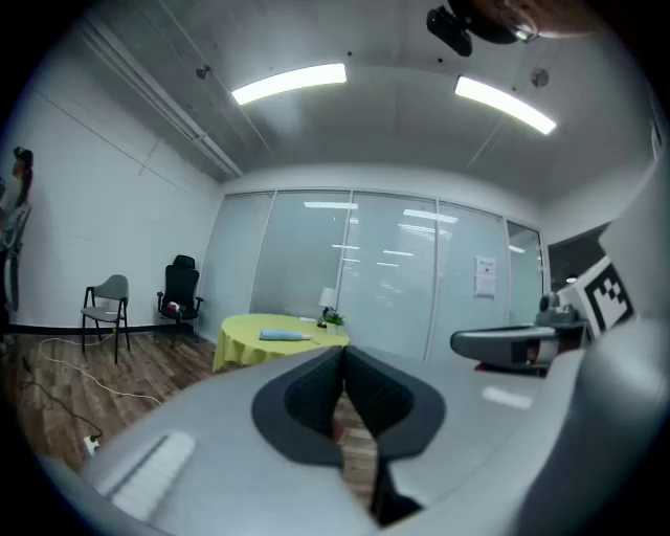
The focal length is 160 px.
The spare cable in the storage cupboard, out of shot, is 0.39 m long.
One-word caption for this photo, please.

Gripper

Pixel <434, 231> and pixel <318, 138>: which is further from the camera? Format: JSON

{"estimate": "pixel <318, 138>"}

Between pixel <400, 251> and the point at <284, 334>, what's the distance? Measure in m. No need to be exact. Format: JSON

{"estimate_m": 1.4}

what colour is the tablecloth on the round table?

The tablecloth is yellow-green.

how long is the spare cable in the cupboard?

0.39 m

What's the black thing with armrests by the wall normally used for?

Sitting on

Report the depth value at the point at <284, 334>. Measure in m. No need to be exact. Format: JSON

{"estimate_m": 0.9}

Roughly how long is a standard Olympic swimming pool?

An Olympic swimming pool is 50 metres long.

